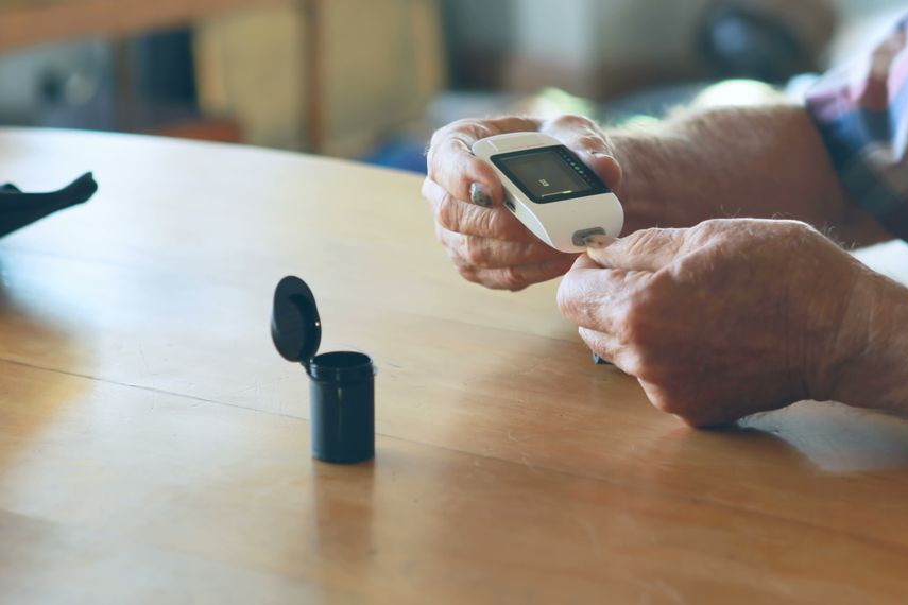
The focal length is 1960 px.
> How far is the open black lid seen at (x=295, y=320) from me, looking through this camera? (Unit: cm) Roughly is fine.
The camera is 78 centimetres from the open black lid seen at (x=295, y=320).
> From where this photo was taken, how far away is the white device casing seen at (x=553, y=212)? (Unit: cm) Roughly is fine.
Estimated at 86 centimetres.
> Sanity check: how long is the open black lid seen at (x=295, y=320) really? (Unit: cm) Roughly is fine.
Maybe 3 centimetres.
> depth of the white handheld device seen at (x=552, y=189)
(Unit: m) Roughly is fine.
That's 0.87 metres.
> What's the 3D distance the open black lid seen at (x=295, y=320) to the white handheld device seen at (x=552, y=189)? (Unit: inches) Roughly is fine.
Just about 6 inches.
